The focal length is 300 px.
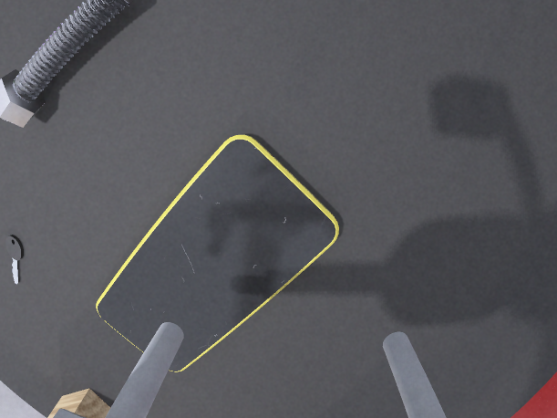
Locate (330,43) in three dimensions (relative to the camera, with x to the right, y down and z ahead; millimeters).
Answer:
(26, -82, 132)

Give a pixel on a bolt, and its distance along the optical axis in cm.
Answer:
(54,55), 11.2 cm

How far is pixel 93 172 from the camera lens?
5.93 inches

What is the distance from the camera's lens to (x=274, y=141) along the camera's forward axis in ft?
0.48

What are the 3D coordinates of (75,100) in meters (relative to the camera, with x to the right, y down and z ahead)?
(-0.118, -0.063, 0.139)

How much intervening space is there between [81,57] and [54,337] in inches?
8.48

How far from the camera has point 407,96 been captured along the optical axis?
138mm

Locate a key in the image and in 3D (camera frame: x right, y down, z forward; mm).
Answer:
(15, 254), at (-199, 34, 164)

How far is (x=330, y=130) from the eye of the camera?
14.4 cm

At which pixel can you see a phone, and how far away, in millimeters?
[219, 252], 153 millimeters

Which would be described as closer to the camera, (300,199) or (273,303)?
(300,199)

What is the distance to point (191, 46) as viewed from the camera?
0.13m

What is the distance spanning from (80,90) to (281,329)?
18.7 centimetres

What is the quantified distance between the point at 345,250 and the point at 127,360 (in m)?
0.18

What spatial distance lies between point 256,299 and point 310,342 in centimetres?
5.1

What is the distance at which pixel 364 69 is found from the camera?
0.14 metres

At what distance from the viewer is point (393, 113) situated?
0.463ft

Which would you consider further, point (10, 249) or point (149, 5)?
point (10, 249)

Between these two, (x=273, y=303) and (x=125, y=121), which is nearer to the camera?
(x=125, y=121)

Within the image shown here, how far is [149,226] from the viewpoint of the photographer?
0.16 meters
